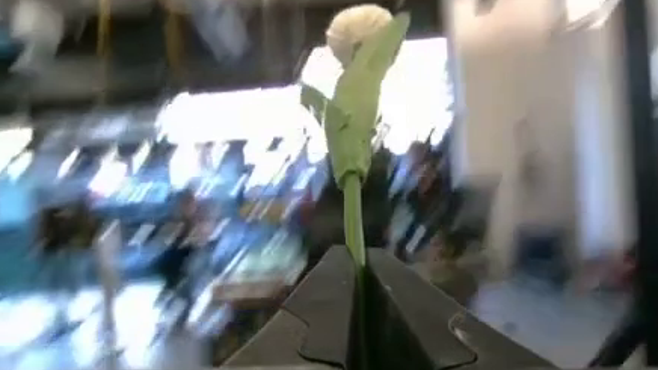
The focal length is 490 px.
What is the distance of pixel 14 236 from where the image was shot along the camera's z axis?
12.225ft

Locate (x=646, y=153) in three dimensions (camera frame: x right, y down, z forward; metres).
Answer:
(0.369, -0.037, 0.575)

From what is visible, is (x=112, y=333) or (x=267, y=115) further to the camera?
(x=267, y=115)

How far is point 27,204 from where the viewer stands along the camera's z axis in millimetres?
3823

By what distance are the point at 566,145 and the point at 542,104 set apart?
0.400 metres

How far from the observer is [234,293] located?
75.06 inches

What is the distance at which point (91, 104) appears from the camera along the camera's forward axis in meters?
3.963

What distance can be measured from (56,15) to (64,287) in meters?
2.240

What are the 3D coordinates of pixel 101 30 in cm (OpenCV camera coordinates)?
(-190.6, -129.0, 402.6)

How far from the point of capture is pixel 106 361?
3337mm

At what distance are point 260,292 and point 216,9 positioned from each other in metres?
1.862

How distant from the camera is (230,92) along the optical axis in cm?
407.9

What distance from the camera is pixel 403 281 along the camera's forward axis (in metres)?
0.087

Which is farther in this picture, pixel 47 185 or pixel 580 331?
pixel 47 185

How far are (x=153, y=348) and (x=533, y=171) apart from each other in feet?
11.063

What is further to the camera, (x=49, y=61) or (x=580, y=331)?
(x=49, y=61)

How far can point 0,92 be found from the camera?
391.4 centimetres

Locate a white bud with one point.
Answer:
[358,33]
